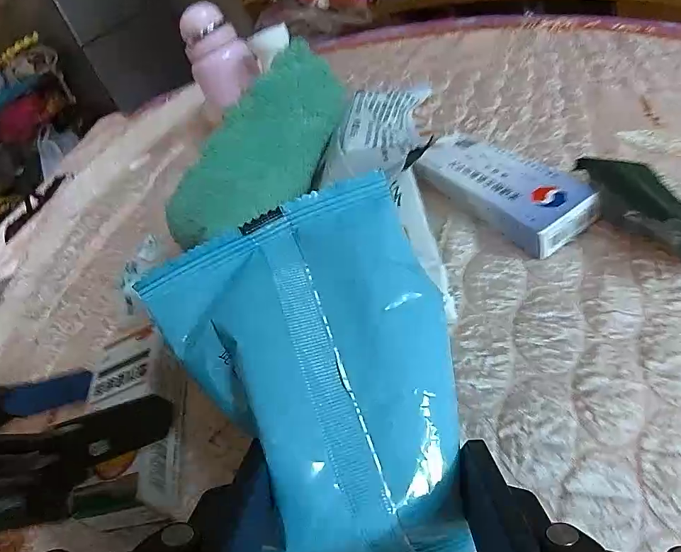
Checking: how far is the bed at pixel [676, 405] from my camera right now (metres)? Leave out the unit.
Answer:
0.120
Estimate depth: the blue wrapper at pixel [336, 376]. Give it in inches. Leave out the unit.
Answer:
4.0
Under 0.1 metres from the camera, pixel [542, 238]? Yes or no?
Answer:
No
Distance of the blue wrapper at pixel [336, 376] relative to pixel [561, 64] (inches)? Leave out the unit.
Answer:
16.7
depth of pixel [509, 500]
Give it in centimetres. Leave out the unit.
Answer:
7.8
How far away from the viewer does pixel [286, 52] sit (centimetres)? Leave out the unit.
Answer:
19.0
